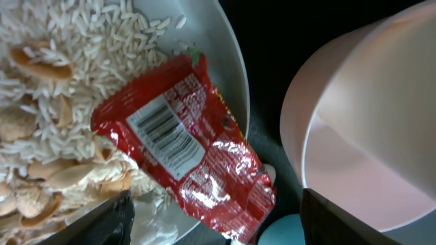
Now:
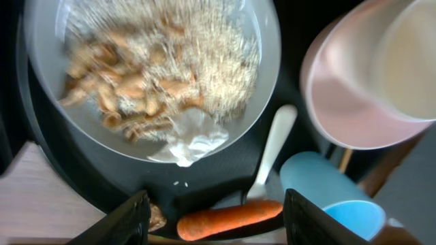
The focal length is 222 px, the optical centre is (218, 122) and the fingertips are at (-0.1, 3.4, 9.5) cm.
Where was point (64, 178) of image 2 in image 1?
out of view
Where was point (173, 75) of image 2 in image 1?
[56, 153]
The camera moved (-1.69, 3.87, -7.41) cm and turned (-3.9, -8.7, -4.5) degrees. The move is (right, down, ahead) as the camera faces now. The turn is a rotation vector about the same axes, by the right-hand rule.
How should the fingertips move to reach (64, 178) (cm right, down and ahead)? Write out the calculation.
Match in image 1: out of view, so can't triangulate
Depth ~ 22.0 cm
Right of the camera ~ -15.5 cm
Down from the camera ~ 5.6 cm
Offset = (right, down, depth) - fingertips = (-15.5, 5.6, 22.0) - (-0.1, 3.4, 9.5) = (-15.4, 2.2, 12.5) cm
Would the fingertips close on that exact spot? no
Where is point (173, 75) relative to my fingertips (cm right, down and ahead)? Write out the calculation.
Match in image 1: (56, 153)
Lens distortion: small
With the camera's turn undone = (56, 153) rotated by (3.9, 8.7, 4.5) degrees = (102, 125)
Disparity in x = 102 - 173 = -71 px
Pixels from centre = 102 - 218 = -116 px
Depth = (focal length * move right - pixels from centre * move ahead) / disparity = (222 * (-1.69) - (-116) * (-7.41)) / (-71) = (-375.18 - 859.56) / (-71) = -1234.74 / (-71) = 17.4 cm
Right of the camera = (x - centre x) * depth / focal length = (173 - 218) * 17.4 / 222 = -3.5 cm
Down from the camera = (y - centre y) * depth / focal length = (75 - 122) * 17.4 / 222 = -3.7 cm
Offset = (right, down, depth) - fingertips = (-3.5, -3.7, 17.4) - (-0.1, 3.4, 9.5) = (-3.4, -7.1, 7.9) cm
Would the fingertips close on that exact spot? no
